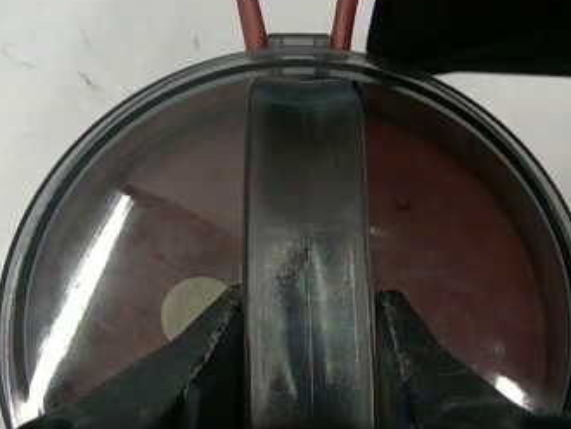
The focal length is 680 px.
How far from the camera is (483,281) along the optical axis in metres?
0.170

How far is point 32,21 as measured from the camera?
1.251 ft

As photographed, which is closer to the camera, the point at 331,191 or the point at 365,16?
the point at 331,191

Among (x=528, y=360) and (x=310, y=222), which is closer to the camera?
(x=310, y=222)

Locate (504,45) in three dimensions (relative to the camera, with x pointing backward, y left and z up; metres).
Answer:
(-0.153, -0.050, 0.039)

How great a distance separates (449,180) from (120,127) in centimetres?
8.7

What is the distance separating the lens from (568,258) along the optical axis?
0.551 ft

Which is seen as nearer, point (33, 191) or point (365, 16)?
point (33, 191)

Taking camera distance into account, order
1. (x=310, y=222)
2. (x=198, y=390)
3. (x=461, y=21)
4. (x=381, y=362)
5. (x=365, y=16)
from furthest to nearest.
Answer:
1. (x=365, y=16)
2. (x=461, y=21)
3. (x=310, y=222)
4. (x=381, y=362)
5. (x=198, y=390)

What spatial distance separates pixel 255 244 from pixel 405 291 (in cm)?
5.1

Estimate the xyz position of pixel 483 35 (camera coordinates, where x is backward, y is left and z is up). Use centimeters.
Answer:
(-15.5, -4.6, 4.1)

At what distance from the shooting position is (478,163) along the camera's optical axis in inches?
7.06

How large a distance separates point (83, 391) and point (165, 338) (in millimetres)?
22

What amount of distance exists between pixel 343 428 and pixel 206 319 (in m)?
0.032

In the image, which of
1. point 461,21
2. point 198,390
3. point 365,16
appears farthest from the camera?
point 365,16

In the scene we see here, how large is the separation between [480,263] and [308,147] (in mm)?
61

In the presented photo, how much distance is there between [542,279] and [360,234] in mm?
69

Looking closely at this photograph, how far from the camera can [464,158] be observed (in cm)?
18.1

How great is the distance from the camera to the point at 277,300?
12.4 cm

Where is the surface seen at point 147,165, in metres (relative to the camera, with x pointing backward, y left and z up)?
(-0.179, 0.035, 0.013)

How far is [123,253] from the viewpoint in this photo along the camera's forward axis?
0.564 ft

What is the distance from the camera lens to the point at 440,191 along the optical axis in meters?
0.177

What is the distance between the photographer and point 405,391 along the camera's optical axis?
8.7 cm
